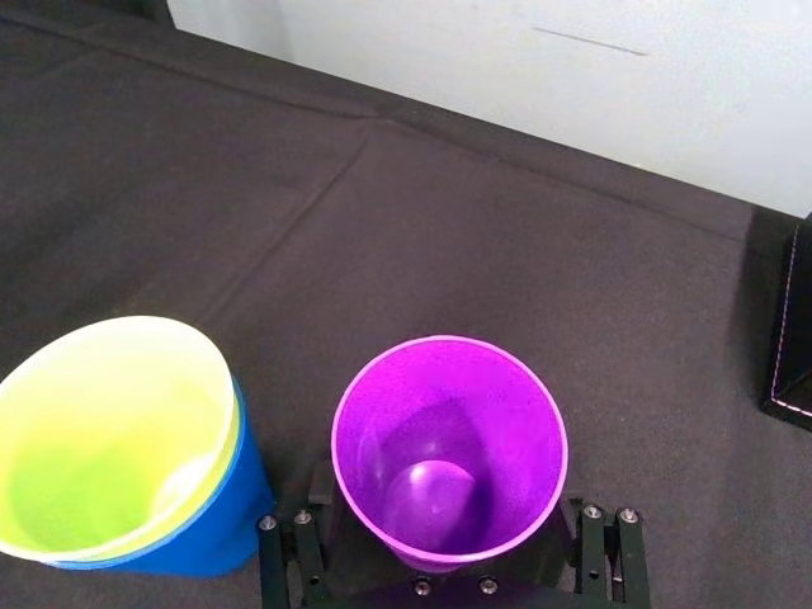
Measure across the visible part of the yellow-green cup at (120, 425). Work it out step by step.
Physical size ≈ 6.2 cm
Edges: (120, 319), (120, 556)
Apparent size = 556 − 319 = 237 px
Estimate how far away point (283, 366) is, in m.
0.241
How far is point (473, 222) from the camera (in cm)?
30.0
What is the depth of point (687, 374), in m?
0.241
